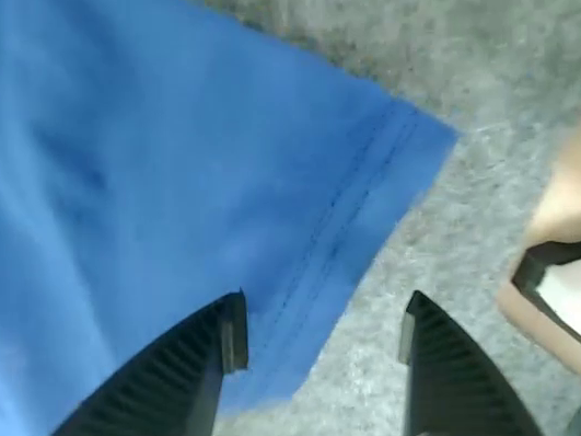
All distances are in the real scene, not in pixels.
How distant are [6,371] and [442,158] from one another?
0.463 feet

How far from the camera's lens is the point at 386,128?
0.419ft

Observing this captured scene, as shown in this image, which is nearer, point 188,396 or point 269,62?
point 188,396

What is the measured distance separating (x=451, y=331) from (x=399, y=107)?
0.184 ft

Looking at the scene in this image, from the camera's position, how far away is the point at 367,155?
0.426ft

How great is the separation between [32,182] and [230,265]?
0.06m

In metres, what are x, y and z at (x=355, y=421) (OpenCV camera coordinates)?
(0.024, 0.076, 0.186)

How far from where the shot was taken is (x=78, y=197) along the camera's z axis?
0.422 ft

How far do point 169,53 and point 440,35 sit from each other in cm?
6.6

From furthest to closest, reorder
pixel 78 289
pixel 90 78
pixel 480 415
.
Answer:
1. pixel 78 289
2. pixel 90 78
3. pixel 480 415

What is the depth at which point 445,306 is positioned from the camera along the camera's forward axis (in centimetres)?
16.3

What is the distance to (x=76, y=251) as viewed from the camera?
134mm

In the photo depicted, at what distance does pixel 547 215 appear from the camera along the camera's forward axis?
0.15 m

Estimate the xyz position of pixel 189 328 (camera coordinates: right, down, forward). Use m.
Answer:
(-0.024, 0.026, 0.115)

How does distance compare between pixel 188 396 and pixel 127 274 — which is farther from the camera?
pixel 127 274

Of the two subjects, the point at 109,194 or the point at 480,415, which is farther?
the point at 109,194

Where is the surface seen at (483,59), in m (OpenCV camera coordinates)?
(0.048, -0.040, 0.127)

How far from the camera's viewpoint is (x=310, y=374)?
172mm

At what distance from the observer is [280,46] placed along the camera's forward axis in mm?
119

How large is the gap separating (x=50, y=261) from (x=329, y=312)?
3.25 inches

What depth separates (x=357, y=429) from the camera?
188 millimetres

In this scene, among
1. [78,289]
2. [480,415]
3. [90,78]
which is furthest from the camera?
[78,289]

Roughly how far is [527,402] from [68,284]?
0.17 m
